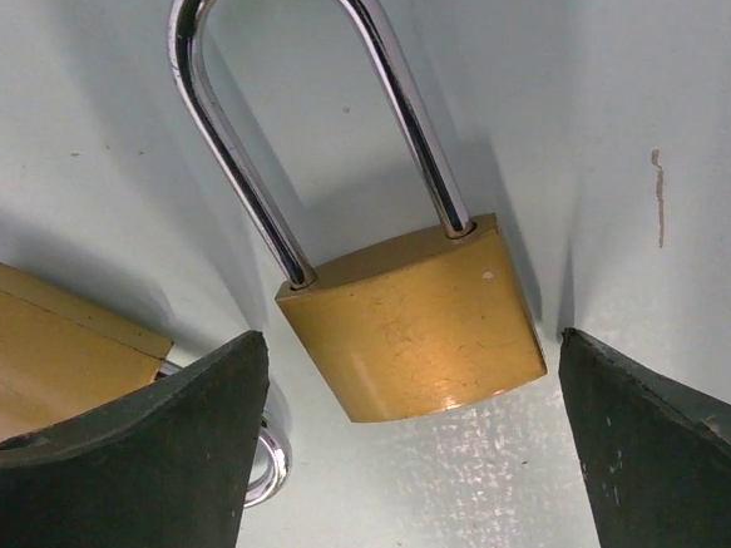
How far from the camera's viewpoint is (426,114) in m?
0.117

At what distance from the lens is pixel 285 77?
0.117 metres

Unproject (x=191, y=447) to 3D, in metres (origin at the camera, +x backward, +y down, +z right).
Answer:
(-0.100, 0.031, -0.031)

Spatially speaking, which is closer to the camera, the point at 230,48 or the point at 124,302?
the point at 230,48

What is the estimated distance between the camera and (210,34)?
11.5 cm

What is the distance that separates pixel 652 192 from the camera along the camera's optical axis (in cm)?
12.0

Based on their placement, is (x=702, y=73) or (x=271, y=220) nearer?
(x=702, y=73)

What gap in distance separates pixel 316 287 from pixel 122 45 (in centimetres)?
6.6

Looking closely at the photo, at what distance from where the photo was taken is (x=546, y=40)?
0.107 metres

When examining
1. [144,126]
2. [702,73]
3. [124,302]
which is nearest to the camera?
[702,73]

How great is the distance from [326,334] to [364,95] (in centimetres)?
5.6

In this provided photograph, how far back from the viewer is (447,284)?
12.0 cm

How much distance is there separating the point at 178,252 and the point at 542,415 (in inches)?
4.51

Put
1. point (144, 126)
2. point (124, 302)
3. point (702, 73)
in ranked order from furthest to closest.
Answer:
point (124, 302) → point (144, 126) → point (702, 73)

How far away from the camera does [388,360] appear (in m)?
0.129

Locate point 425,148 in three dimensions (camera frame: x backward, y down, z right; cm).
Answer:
(-11.8, -2.8, 1.3)

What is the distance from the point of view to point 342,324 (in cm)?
12.8

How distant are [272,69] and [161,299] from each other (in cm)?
7.2

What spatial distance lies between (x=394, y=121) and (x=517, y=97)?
1.07 inches

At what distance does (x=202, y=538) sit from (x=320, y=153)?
0.273 feet

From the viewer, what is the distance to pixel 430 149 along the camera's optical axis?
119 mm

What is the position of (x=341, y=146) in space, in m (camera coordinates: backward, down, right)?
(-0.124, -0.029, -0.005)

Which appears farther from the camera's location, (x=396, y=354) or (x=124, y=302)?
(x=124, y=302)
